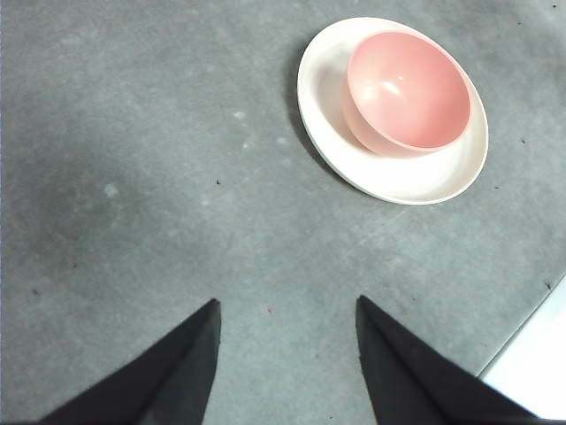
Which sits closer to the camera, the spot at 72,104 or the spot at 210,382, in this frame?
spot at 210,382

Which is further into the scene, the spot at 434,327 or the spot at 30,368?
spot at 434,327

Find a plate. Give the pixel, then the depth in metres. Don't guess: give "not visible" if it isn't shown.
424,177, 0.396m

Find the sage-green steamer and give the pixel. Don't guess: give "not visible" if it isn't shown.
not visible

